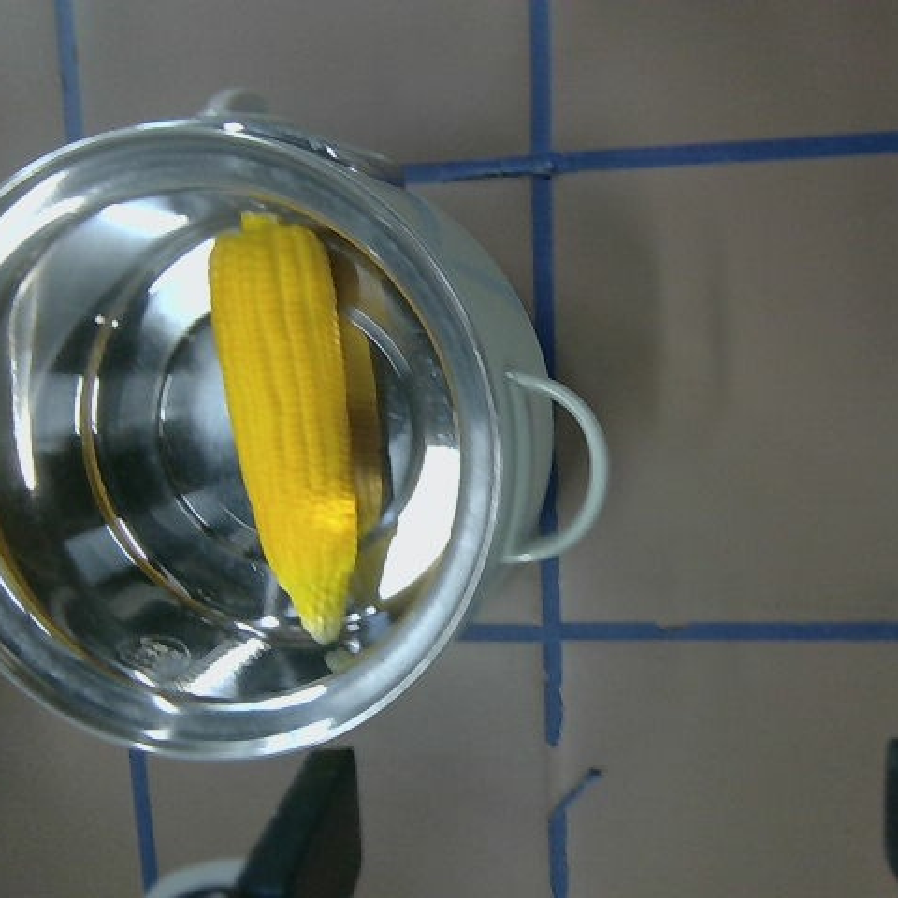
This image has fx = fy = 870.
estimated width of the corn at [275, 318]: 1.8 inches
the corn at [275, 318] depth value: 13.9 inches
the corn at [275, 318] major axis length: 7.2 inches
